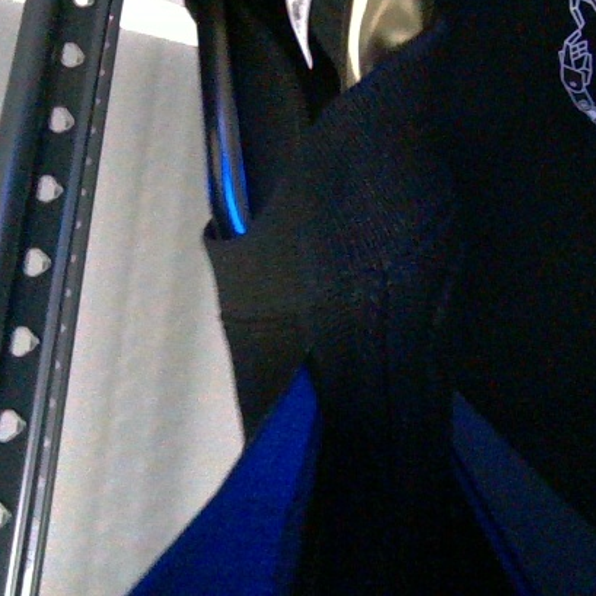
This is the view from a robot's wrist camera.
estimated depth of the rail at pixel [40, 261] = 16.0 inches
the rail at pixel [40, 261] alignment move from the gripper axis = left by 7.6 inches, down by 5.6 inches
